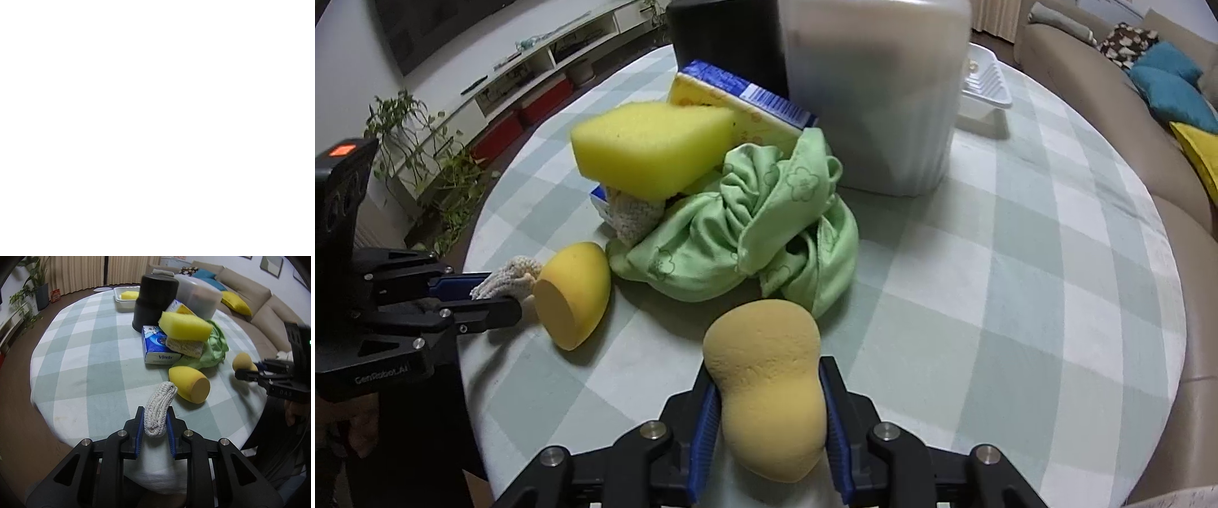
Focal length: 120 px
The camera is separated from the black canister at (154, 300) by 17.2 centimetres.
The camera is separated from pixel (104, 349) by 18.8 centimetres.
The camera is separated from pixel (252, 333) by 61.0 centimetres.
